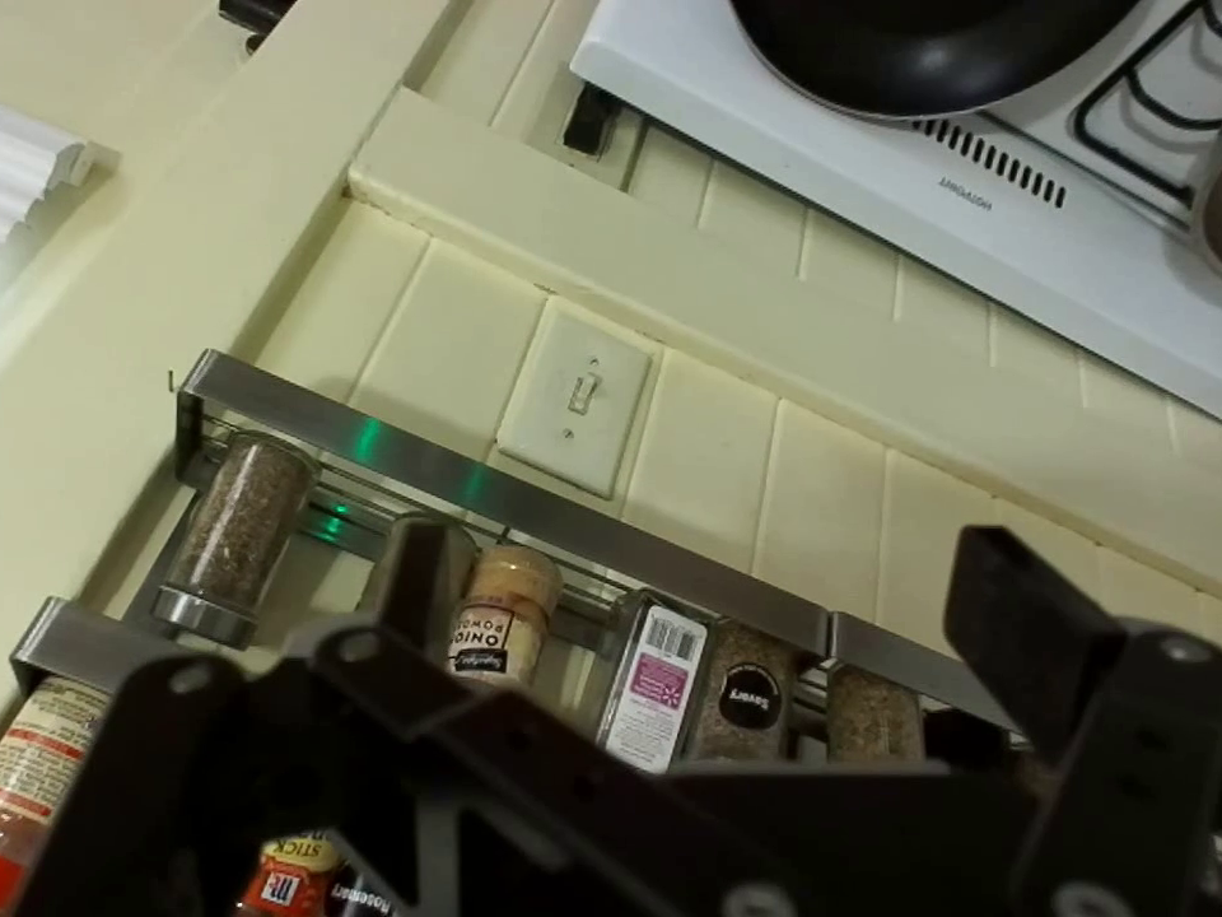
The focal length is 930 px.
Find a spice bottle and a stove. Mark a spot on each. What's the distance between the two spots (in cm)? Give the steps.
Spice bottle: pixel (243, 520), depth: about 40.4 cm
Stove: pixel (1030, 192), depth: about 70.8 cm
Difference in the image plane: about 55.6 cm
Depth difference = 70.8 - 40.4 = 30.4 cm
Straight-line distance = sqrt(difference in the image plane^2 + depth difference^2) = sqrt(55.6^2 + 30.4^2) = 63.4 cm
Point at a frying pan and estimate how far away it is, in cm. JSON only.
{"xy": [895, 59], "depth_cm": 63.8}
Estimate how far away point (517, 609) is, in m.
0.425
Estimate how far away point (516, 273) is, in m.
0.591
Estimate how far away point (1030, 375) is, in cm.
70.7
